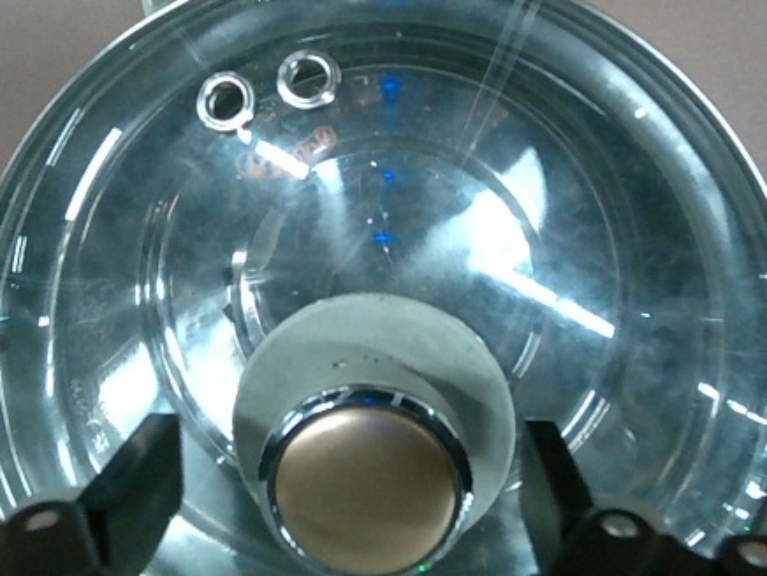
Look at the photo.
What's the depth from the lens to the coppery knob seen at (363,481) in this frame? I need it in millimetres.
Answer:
132 millimetres
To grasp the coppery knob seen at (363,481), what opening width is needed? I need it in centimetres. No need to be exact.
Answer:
4 centimetres
